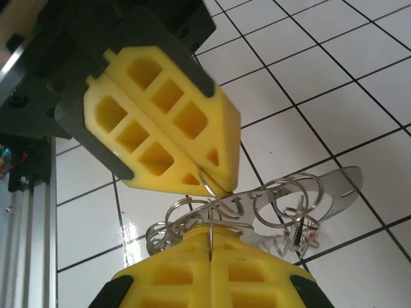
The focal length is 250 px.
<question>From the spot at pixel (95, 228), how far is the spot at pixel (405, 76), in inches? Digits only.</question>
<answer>19.7</answer>
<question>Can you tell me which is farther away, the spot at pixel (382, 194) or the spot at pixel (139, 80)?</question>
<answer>spot at pixel (382, 194)</answer>
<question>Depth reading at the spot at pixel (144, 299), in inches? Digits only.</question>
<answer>2.2</answer>
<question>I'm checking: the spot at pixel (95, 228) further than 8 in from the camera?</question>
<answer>Yes.</answer>
